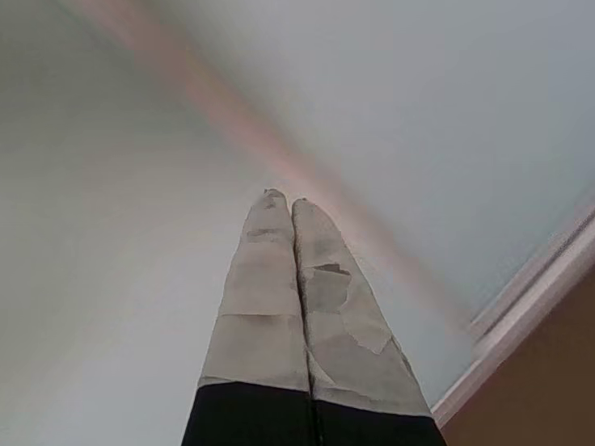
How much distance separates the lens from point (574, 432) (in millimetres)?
839

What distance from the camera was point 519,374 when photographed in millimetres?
906

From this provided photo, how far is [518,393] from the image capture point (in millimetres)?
891

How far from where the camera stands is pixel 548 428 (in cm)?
85.3

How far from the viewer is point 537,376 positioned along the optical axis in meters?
0.896

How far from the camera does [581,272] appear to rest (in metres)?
0.919

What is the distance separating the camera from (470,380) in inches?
34.84

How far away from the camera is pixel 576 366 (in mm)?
883

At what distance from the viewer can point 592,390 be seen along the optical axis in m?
0.858
